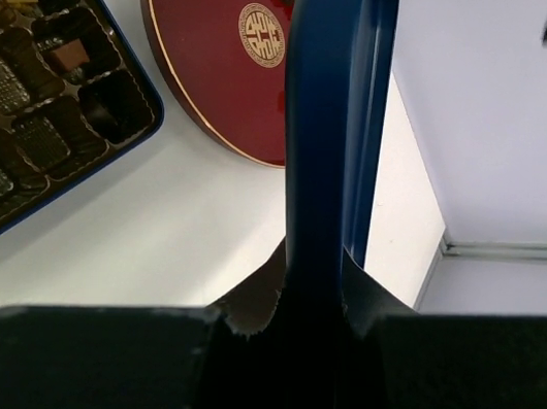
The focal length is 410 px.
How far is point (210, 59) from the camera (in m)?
0.39
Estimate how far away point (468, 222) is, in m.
0.86
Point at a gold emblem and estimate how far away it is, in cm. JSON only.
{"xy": [260, 30], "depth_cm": 44.6}
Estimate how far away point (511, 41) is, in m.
0.61
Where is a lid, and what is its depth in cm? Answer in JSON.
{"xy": [217, 6], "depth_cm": 40.0}
